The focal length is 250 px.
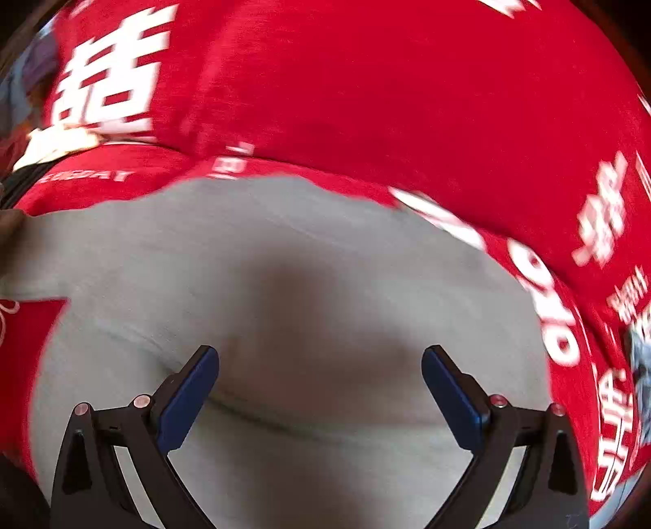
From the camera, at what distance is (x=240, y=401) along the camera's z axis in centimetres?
12.5

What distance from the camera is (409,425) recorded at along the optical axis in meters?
0.126

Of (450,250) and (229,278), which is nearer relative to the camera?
(229,278)

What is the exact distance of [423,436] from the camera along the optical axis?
122mm

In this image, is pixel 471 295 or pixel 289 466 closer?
pixel 289 466

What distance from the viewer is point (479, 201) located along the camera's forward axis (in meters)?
0.256

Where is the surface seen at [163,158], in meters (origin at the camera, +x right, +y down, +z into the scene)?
(-0.248, -0.192, 0.310)

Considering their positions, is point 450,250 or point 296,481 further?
point 450,250

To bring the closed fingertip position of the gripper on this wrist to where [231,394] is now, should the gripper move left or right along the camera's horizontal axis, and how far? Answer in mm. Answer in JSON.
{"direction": "left", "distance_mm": 51}

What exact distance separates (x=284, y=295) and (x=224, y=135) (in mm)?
247

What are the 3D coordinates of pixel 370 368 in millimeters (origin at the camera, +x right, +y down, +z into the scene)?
(32, 57, 150)

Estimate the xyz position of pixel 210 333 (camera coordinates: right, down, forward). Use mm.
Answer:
(-69, 35, 146)

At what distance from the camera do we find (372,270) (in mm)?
202

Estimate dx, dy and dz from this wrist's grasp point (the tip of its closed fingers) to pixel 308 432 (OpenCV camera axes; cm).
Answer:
(-0.7, 5.0, -0.8)

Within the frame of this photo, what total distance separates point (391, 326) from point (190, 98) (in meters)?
0.364

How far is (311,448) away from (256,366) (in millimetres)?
58

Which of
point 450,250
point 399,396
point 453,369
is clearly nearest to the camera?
point 453,369

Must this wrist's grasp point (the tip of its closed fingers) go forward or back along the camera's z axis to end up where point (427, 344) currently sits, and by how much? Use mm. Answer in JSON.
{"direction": "forward", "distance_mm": 37}

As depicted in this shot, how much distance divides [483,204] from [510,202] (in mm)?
40

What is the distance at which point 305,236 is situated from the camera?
213 millimetres

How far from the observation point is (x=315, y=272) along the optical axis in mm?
191

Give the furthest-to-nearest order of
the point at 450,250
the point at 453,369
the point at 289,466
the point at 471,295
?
the point at 450,250 → the point at 471,295 → the point at 289,466 → the point at 453,369

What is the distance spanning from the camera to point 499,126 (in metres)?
0.180

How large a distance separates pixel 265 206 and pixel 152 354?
163mm

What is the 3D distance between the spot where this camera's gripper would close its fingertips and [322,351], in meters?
0.026

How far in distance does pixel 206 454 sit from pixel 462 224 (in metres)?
0.348

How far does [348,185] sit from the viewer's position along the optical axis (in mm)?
282
